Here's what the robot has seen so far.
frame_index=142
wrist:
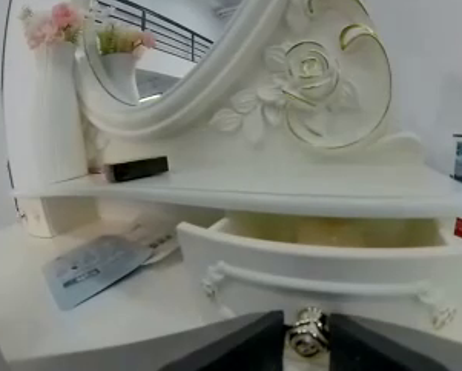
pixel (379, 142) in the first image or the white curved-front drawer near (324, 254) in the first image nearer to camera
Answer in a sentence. Between the white curved-front drawer near (324, 254) in the first image and pixel (379, 142) in the first image, the nearer to the camera turns out to be the white curved-front drawer near (324, 254) in the first image.
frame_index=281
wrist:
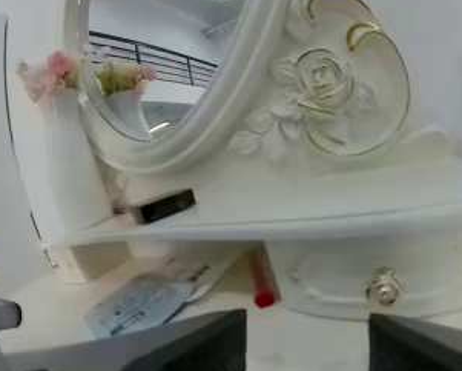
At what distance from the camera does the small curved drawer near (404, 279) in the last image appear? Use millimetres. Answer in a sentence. Seen from the camera, the small curved drawer near (404, 279) in the last image lies at a depth of 105mm.
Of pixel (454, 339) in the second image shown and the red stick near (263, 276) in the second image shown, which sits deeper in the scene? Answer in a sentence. Of pixel (454, 339) in the second image shown and the red stick near (263, 276) in the second image shown, the one farther from the camera is the red stick near (263, 276) in the second image shown.
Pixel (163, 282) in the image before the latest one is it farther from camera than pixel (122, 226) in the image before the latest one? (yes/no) no
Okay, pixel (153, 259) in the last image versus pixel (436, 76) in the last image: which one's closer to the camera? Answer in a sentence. Of the two, pixel (153, 259) in the last image and pixel (436, 76) in the last image, the one nearest the camera is pixel (436, 76) in the last image.
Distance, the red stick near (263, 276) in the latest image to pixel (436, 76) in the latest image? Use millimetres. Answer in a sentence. Measured in 3D, the distance from the red stick near (263, 276) in the latest image to pixel (436, 76) in the latest image is 264mm.
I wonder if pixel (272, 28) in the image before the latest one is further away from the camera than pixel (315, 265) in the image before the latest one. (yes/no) yes
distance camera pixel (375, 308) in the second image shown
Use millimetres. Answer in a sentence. The distance between the lens and pixel (375, 308) in the second image shown is 120mm.
